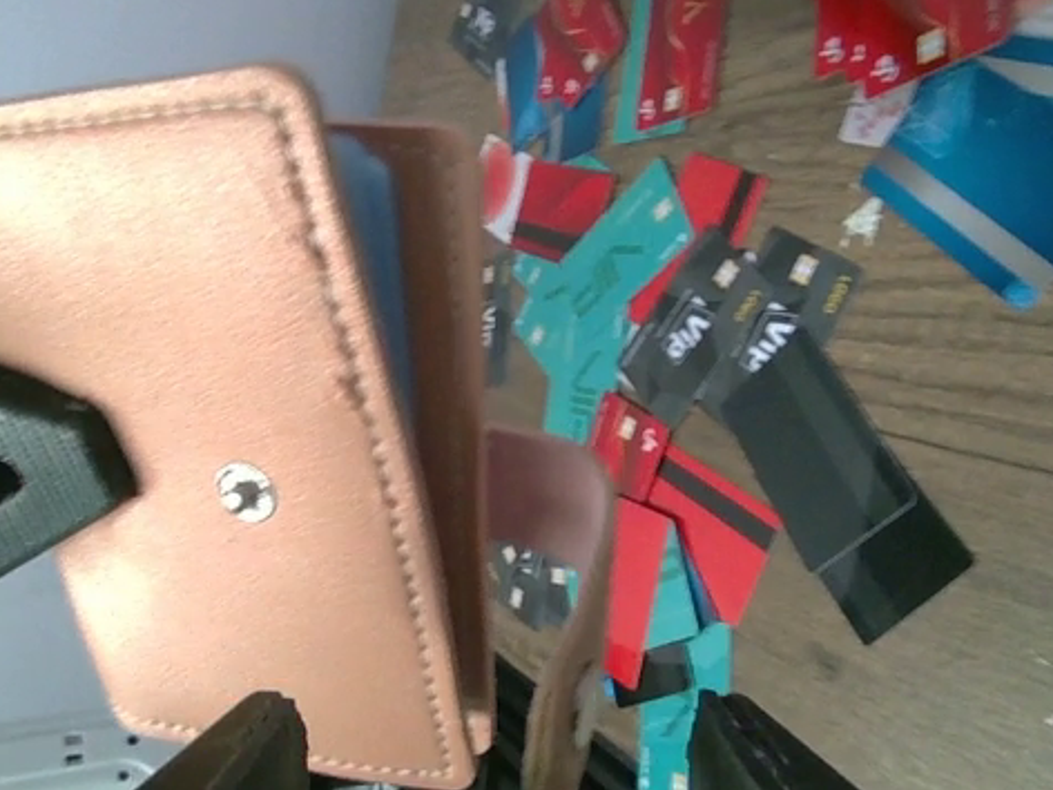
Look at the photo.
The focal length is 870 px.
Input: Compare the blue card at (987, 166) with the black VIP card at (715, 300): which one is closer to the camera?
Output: blue card
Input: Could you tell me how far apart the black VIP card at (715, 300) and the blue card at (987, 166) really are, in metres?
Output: 0.124
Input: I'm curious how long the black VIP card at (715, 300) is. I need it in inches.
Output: 3.3
